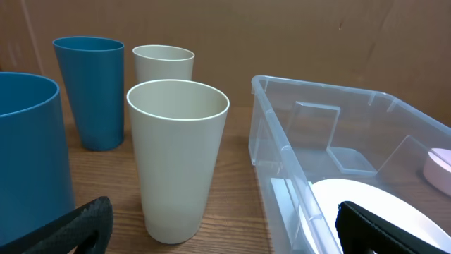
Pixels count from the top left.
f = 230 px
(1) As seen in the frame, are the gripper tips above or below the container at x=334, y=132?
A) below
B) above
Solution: A)
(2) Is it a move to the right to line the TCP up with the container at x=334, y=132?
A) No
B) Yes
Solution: B)
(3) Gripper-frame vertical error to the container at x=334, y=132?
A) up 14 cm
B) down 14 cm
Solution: B)
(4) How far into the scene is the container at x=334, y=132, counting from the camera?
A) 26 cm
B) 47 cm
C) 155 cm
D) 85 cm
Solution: B)
